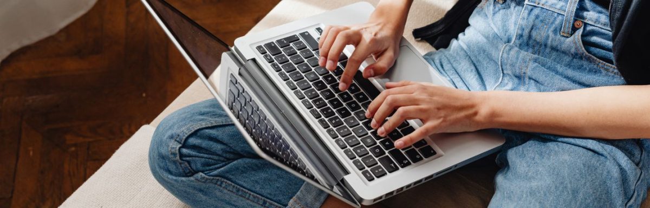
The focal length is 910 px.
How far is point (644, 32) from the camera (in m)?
1.121
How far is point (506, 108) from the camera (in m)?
1.142
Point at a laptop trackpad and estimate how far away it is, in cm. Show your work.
Pixel: (409, 69)
Edge pixels: (374, 77), (435, 69)
Size in the image = sqrt((435 - 374)^2 + (77 - 69)^2) = 62 px
Real size: about 8.4 cm
Distance = focal length * real size / size in the image = 910 * 8.4 / 62 = 123.3 cm
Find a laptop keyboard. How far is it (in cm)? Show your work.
Pixel: (341, 106)
Edge pixels: (275, 41), (405, 167)
Size in the image = sqrt((405 - 275)^2 + (167 - 41)^2) = 181 px
Real size: about 23.7 cm
Distance = focal length * real size / size in the image = 910 * 23.7 / 181 = 119.2 cm
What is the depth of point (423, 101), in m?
1.145
